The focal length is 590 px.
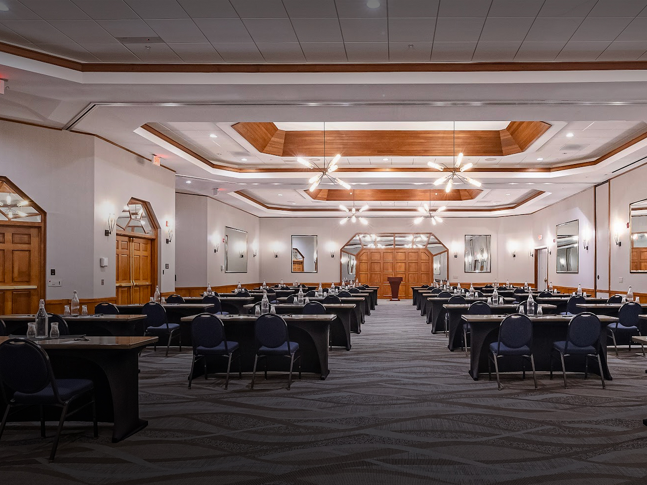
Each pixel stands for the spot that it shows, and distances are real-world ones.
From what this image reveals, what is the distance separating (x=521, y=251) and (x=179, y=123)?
15936mm

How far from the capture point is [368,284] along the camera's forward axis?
24.4m

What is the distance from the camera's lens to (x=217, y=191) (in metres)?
17.1

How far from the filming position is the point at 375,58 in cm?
706

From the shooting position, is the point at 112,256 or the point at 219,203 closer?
the point at 112,256

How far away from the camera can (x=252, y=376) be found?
22.1ft

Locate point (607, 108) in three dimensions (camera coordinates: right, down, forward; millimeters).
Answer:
(4006, -1897, 7868)

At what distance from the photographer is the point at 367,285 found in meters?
22.8

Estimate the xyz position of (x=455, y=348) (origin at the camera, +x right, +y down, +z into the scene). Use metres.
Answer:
(2.06, 1.66, 9.00)

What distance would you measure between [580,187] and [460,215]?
7.95 m

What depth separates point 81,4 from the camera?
603 cm

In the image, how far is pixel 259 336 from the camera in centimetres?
639

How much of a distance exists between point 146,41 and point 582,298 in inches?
303

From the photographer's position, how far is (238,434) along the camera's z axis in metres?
4.70

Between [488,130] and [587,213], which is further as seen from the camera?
[587,213]

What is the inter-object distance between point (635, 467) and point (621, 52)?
4.89 m

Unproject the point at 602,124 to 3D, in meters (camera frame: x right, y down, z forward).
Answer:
(4.90, -2.08, 9.81)

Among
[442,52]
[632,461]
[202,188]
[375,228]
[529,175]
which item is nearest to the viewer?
[632,461]

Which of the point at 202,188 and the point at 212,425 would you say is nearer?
the point at 212,425

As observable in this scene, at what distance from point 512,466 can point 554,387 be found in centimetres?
269

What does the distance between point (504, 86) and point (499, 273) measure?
17.0 m

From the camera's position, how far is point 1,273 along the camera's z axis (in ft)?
33.5

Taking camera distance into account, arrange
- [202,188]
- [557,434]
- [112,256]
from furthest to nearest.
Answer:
[202,188] > [112,256] > [557,434]
